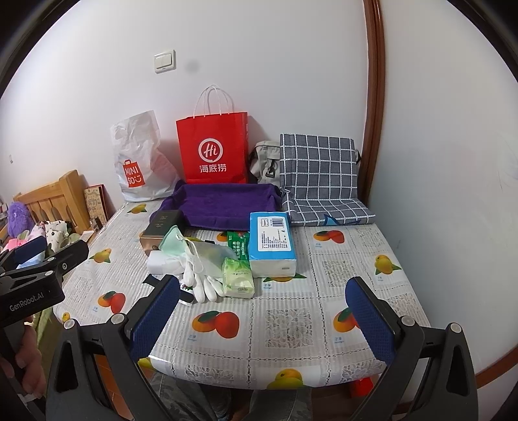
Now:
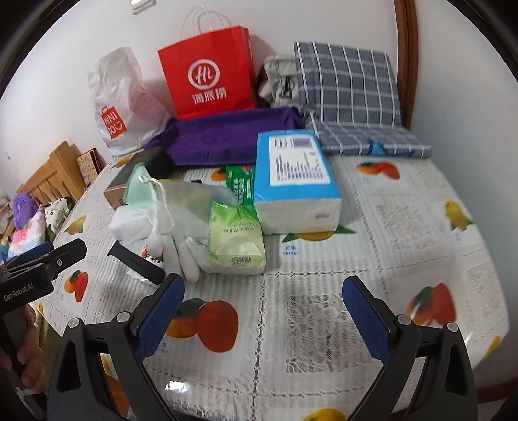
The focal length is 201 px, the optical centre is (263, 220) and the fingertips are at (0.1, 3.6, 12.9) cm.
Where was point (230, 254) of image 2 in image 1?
[236, 285]
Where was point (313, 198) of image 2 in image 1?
[281, 259]
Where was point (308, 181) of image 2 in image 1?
[279, 249]
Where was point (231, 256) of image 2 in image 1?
[237, 287]
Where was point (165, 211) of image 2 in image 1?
[198, 261]
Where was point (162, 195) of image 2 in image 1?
[195, 250]
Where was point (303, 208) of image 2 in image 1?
[275, 264]
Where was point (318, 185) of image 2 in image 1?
[284, 251]
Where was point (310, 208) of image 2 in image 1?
[278, 264]
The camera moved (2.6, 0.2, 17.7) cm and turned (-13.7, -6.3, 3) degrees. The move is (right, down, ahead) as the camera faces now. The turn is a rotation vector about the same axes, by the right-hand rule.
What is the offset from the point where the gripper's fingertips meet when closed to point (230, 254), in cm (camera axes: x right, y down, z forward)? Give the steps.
In image 1: (236, 285)
Lens distortion: small
With the camera's turn undone = (236, 285) rotated by (13.7, 6.3, -3) degrees = (261, 235)
Disparity in x = 261 - 230 = 31 px
Pixels from centre = 261 - 263 = -2 px
Depth = (focal length · move right - pixels from centre · move ahead) / disparity = (201 · 2.6 - (-2) · 17.7) / 31 = (522.6 - (-35.4)) / 31 = 558 / 31 = 18.0 cm
Right of the camera = (x - centre x) · depth / focal length = (230 - 263) · 18.0 / 201 = -3.0 cm
Down from the camera = (y - centre y) · depth / focal length = (254 - 220) · 18.0 / 201 = 3.0 cm
Offset = (right, down, depth) - fingertips = (-3.0, 3.0, 18.0) - (0.1, 3.6, 12.9) = (-3.1, -0.6, 5.1) cm
If I closed now, would that point be between the fingertips? no
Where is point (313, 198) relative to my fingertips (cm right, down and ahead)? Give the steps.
In image 1: (281, 259)
Lens distortion: too large to triangulate
Estimated depth ≈ 19.0 cm
Right of the camera ≈ 4.9 cm
Down from the camera ≈ -2.1 cm
Offset = (right, down, depth) - fingertips = (4.9, -2.1, 19.0) - (0.1, 3.6, 12.9) = (4.8, -5.7, 6.1) cm
If I closed now, would that point be between the fingertips? no
